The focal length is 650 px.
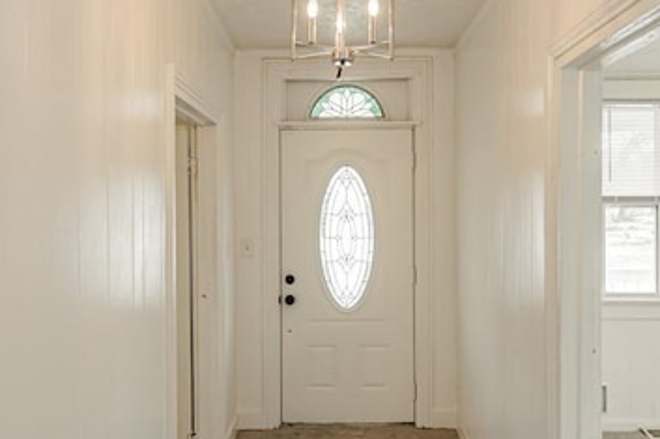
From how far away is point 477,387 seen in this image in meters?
3.78

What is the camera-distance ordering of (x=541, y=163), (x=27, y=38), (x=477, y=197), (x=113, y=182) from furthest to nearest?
1. (x=477, y=197)
2. (x=541, y=163)
3. (x=113, y=182)
4. (x=27, y=38)

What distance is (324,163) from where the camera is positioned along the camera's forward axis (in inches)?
181

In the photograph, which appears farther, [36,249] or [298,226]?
[298,226]

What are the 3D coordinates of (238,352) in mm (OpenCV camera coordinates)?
(-635, 920, 4525)

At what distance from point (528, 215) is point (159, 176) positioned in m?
1.49

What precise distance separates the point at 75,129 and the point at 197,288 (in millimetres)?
2219

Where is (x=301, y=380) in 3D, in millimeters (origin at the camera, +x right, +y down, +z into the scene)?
(-198, 1136, 4608)

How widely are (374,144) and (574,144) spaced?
238 centimetres

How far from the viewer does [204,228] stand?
12.7 feet

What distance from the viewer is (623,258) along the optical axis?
4.57 metres

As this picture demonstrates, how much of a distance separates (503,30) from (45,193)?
2.34 metres

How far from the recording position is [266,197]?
14.9 feet

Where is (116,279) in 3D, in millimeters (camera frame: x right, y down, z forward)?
(-667, 187, 2043)

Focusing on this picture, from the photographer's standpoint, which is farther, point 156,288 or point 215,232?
point 215,232

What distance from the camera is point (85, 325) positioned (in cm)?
179

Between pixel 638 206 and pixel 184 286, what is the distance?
3.15 m

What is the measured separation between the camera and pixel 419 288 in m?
4.57

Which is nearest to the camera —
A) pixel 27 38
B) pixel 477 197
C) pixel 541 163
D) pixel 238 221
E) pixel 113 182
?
pixel 27 38

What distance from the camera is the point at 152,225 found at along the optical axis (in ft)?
8.09

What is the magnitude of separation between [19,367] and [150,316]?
1.00 m

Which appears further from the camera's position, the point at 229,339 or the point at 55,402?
the point at 229,339

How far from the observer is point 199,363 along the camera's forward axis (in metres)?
3.82
